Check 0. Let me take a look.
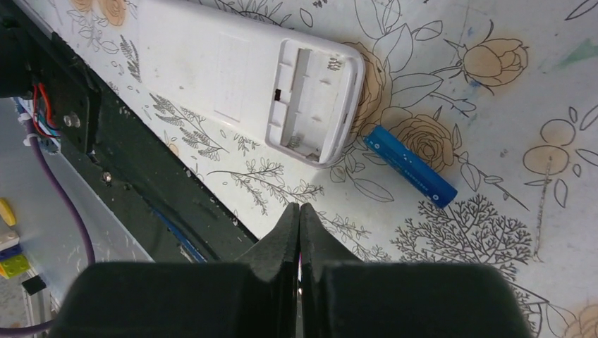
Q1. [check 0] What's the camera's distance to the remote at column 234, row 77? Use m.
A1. 0.144

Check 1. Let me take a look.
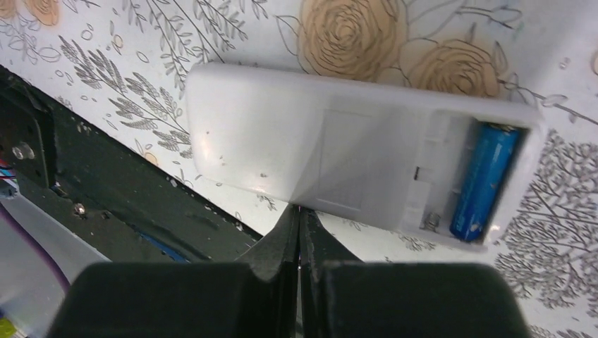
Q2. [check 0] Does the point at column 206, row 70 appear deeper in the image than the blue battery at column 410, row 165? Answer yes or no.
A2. yes

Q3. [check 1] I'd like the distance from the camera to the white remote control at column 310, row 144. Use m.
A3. 0.115

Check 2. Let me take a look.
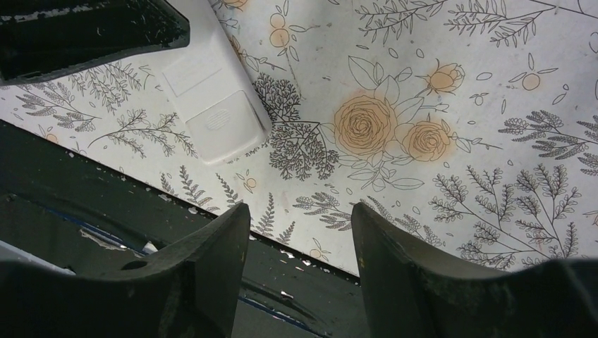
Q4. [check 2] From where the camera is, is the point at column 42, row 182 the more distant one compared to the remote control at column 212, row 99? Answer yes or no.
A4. yes

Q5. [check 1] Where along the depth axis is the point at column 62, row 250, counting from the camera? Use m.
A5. 0.291

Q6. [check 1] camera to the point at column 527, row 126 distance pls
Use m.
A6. 0.089

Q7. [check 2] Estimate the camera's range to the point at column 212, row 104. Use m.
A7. 0.197

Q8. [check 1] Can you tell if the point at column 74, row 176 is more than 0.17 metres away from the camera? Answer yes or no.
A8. yes

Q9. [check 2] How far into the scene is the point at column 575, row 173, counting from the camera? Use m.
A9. 0.184

